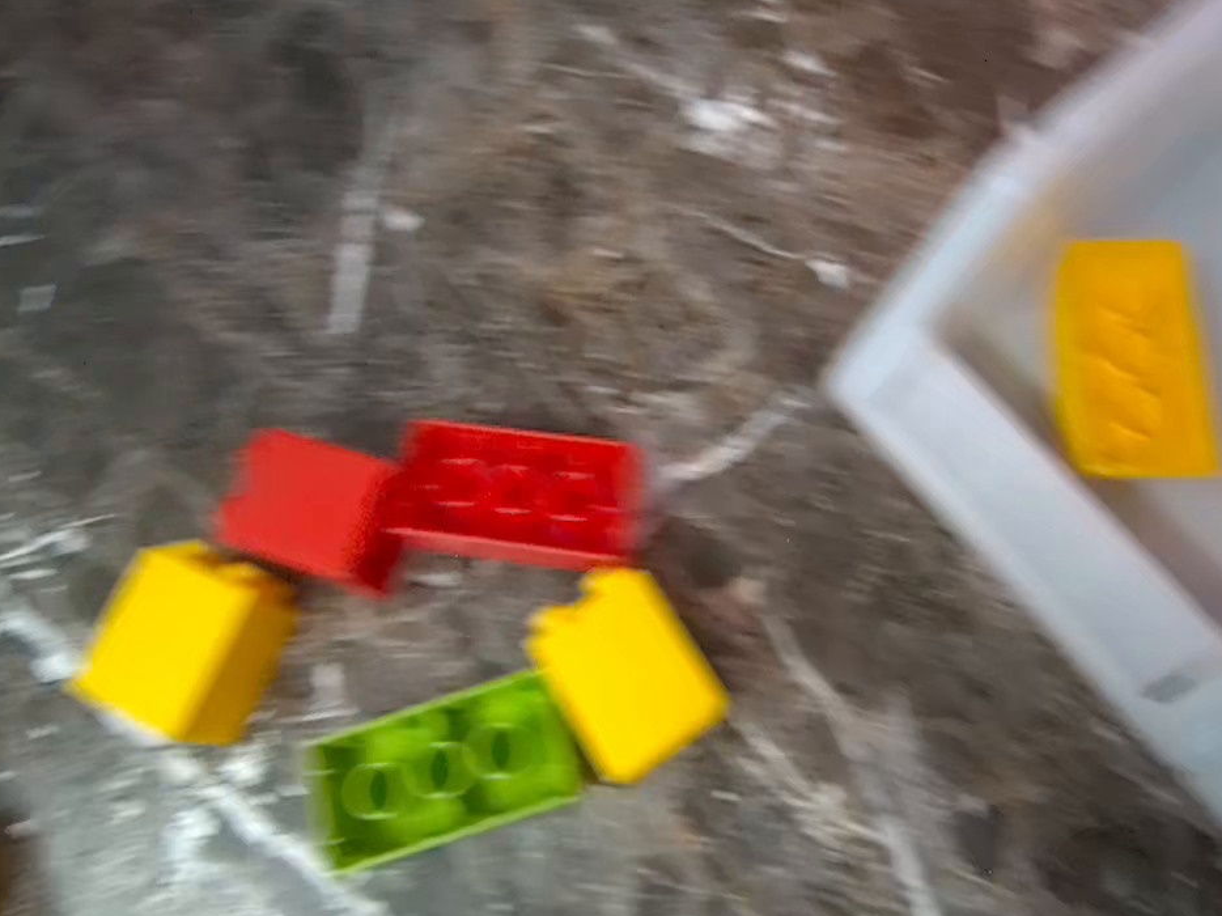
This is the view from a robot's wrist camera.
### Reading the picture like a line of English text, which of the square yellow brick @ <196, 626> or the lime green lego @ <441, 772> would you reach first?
the square yellow brick

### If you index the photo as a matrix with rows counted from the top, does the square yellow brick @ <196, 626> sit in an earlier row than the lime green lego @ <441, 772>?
yes

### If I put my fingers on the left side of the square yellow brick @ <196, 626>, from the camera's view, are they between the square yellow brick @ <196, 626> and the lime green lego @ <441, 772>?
no

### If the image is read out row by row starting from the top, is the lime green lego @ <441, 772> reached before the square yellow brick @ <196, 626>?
no

